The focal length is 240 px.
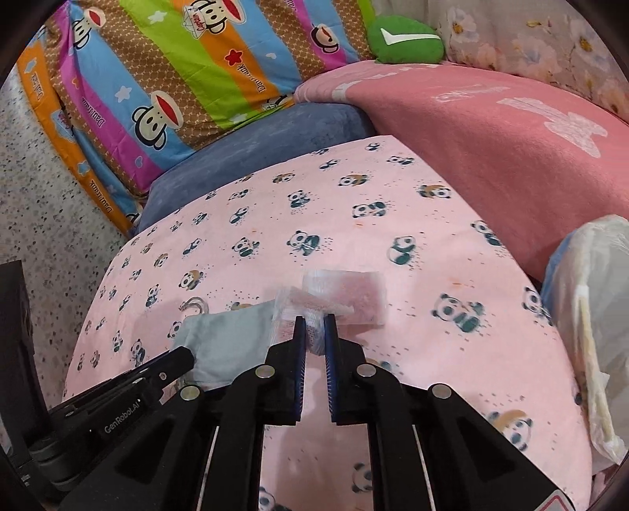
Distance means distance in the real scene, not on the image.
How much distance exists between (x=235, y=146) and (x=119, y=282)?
516 millimetres

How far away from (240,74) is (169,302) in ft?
2.80

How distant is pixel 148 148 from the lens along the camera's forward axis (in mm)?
660

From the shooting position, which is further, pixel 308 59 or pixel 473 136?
pixel 308 59

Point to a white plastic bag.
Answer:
(590, 315)

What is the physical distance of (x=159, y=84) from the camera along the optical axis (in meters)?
0.53

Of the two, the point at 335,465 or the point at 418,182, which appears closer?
the point at 335,465

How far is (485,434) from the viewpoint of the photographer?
43mm

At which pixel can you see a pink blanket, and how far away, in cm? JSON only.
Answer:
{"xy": [491, 149], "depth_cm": 27.6}

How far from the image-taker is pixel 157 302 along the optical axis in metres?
0.25

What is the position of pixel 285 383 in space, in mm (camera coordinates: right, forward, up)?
(-10, 75, -40)

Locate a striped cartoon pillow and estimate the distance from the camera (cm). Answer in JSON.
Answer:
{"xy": [177, 79], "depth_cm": 55.5}

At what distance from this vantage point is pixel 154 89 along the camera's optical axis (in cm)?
53.9

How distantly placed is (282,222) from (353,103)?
533 millimetres

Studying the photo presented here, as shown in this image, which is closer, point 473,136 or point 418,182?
point 418,182

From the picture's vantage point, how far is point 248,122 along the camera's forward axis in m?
0.82

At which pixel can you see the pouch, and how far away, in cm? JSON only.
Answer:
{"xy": [228, 338], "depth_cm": 16.3}

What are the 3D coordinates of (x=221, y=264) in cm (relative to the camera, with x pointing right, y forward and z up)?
(-10.4, 25.6, 0.0)

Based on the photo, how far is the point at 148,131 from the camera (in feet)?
2.04

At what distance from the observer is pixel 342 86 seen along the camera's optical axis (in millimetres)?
600

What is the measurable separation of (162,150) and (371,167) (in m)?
0.81
